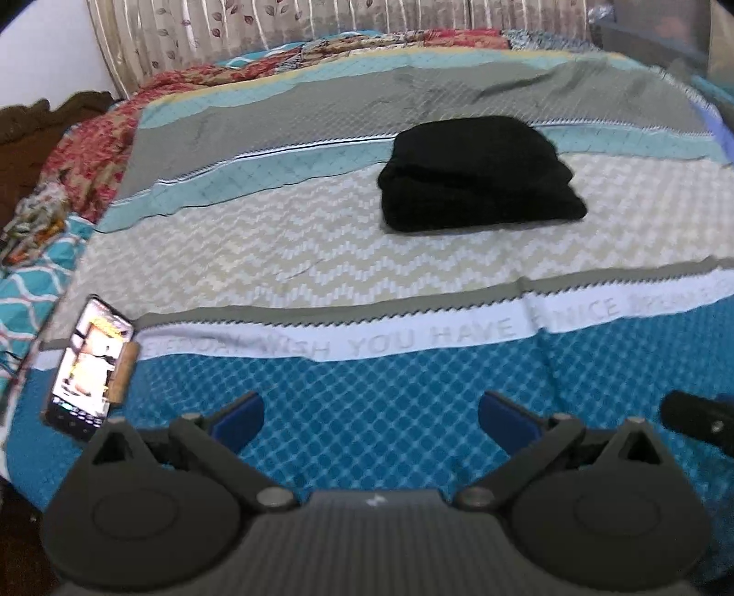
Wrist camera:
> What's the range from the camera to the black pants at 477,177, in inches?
11.7 in
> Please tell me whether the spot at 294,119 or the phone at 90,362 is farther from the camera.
The spot at 294,119
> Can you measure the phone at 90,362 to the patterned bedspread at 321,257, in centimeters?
27.2 cm
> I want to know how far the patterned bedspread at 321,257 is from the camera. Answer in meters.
0.344 m
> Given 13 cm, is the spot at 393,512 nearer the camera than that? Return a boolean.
True
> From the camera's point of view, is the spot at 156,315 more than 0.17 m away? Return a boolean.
True
